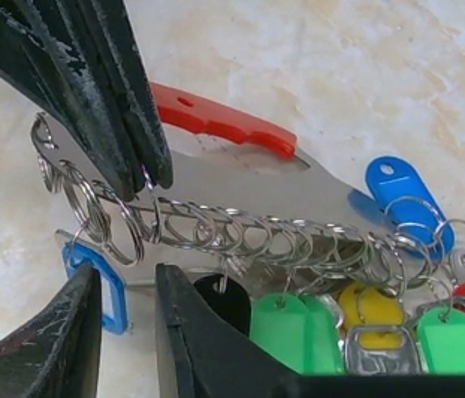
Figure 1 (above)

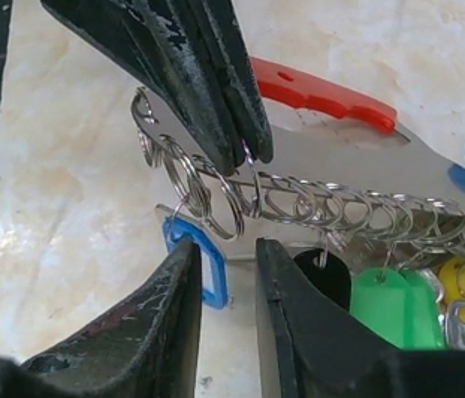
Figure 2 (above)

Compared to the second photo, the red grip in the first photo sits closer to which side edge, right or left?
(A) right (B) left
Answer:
(B)
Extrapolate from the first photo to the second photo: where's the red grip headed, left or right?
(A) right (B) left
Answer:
(A)
